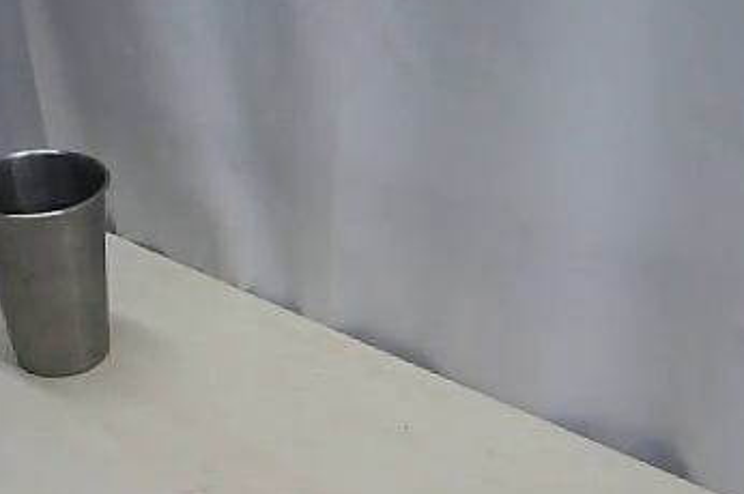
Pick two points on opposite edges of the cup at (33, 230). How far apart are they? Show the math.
Physical size: about 14.2 cm
Edges: (33, 151), (33, 374)
Size in pixels = 374 - 151 = 223 px
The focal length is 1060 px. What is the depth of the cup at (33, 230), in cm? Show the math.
Distance = focal length * physical size / size in pixels = 1060 * 14.2 / 223 = 67.5 cm
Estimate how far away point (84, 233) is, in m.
0.631
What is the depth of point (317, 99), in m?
0.651
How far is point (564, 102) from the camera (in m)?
0.554
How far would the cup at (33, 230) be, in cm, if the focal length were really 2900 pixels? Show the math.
Distance = focal length * physical size / size in pixels = 2900 * 14.2 / 223 = 184.7 cm
